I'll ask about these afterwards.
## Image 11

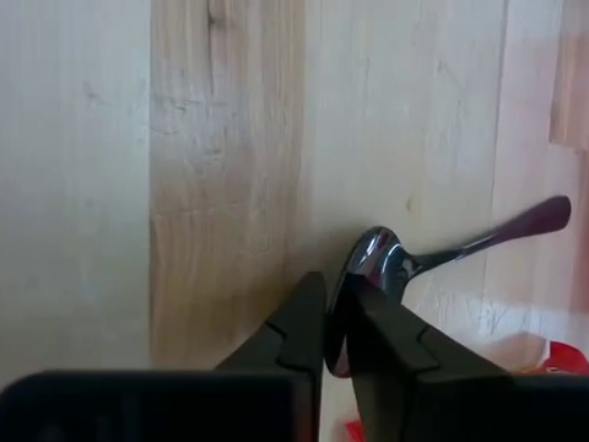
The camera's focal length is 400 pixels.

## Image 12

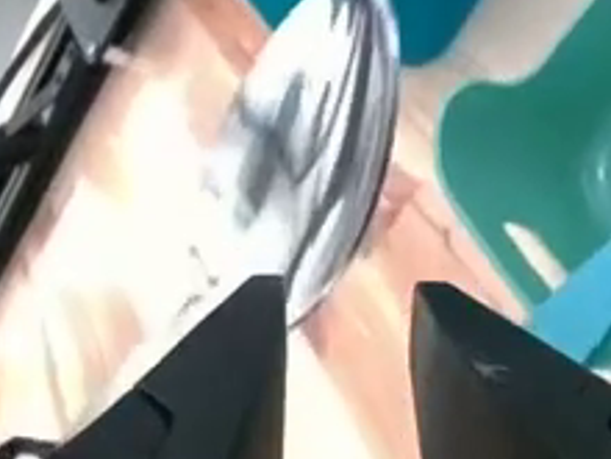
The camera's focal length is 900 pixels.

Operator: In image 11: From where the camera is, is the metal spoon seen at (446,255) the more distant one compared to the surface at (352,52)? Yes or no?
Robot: yes
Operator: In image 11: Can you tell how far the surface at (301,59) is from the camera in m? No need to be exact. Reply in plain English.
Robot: The depth of the surface at (301,59) is 0.10 meters.
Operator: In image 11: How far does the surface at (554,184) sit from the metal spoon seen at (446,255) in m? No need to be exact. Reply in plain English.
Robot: The distance separating the metal spoon seen at (446,255) and the surface at (554,184) is roughly 0.08 meters.
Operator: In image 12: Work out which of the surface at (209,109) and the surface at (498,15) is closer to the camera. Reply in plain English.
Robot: Between the surface at (209,109) and the surface at (498,15), the one that comes first in depth is the surface at (498,15).
